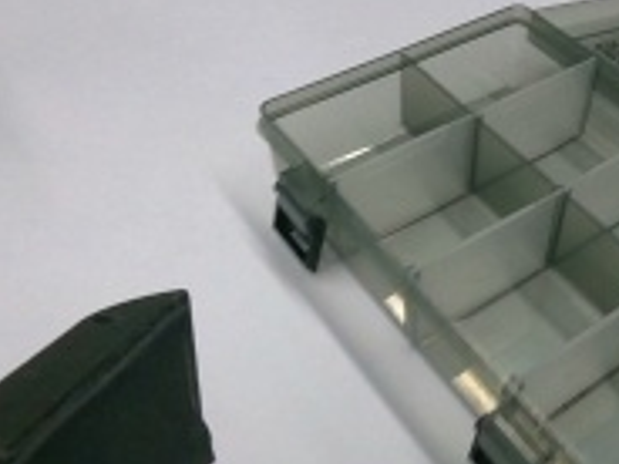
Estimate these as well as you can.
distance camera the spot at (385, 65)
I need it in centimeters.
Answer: 29.7
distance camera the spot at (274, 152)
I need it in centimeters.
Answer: 28.0
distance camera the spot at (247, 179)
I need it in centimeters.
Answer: 31.7
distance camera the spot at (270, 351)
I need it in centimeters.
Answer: 25.7
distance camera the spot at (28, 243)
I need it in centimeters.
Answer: 30.4
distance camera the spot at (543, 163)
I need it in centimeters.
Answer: 30.4
